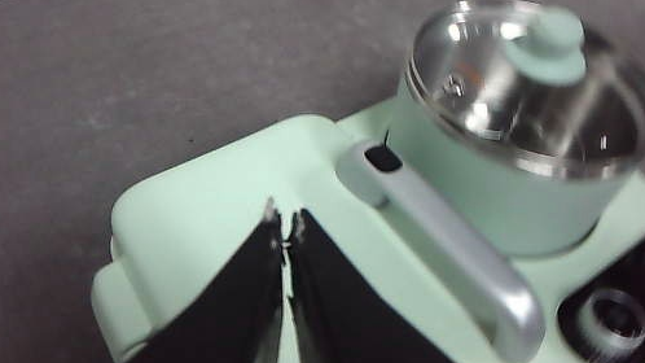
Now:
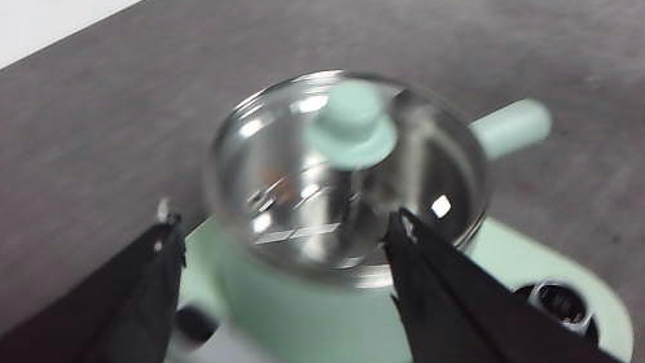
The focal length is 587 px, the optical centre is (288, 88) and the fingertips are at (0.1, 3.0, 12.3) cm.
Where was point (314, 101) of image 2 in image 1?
[508, 26]
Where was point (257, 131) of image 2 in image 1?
[453, 35]
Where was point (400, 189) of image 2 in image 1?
[562, 123]
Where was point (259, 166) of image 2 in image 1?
[448, 64]
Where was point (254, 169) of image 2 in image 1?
[444, 64]
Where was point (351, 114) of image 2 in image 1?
[555, 35]
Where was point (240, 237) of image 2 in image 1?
[432, 106]
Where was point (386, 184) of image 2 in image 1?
[551, 115]
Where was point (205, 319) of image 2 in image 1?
[393, 155]
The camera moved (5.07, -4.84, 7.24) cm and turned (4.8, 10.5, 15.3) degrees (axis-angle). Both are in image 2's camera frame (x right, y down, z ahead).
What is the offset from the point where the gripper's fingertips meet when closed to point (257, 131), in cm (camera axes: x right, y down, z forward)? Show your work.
Match in image 1: (453, 35)
Lens distortion: small
Corrected for the turn = (453, 35) rotated by (-4.8, -10.5, -15.3) degrees = (329, 59)
Shift in x = 329 - 257 = 72 px
Pixels from centre = 329 - 288 = 41 px
Depth = (focal length * move right - pixels from centre * move ahead) / shift = (587 * 5.07 - 41 * 7.24) / 72 = (2976.09 - 296.84) / 72 = 2679.25 / 72 = 37.2 cm
Right of the camera = (x - centre x) * depth / focal length = (257 - 288) * 37.2 / 587 = -2.0 cm
Down from the camera = (y - centre y) * depth / focal length = (131 - 88) * 37.2 / 587 = 2.7 cm
Offset = (right, down, depth) - fingertips = (-2.0, 2.7, 37.2) - (0.1, 3.0, 12.3) = (-2.1, -0.3, 24.9) cm
Between the fingers? no
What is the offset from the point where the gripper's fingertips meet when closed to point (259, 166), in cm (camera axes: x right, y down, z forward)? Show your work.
Match in image 1: (448, 64)
Lens distortion: small
Corrected for the turn = (448, 64) rotated by (-4.8, -10.5, -15.3) degrees = (333, 87)
Shift in y = 87 - 166 = -79 px
Pixels from centre = 87 - 88 = -1 px
Depth = (focal length * move down - pixels from centre * move ahead) / shift = (587 * (-4.84) - (-1) * 7.24) / (-79) = (-2841.08 - (-7.24)) / (-79) = -2833.84 / (-79) = 35.9 cm
Right of the camera = (x - centre x) * depth / focal length = (259 - 288) * 35.9 / 587 = -1.8 cm
Down from the camera = (y - centre y) * depth / focal length = (166 - 88) * 35.9 / 587 = 4.8 cm
Offset = (right, down, depth) - fingertips = (-1.8, 4.8, 35.9) - (0.1, 3.0, 12.3) = (-1.9, 1.8, 23.6) cm
Between the fingers? no
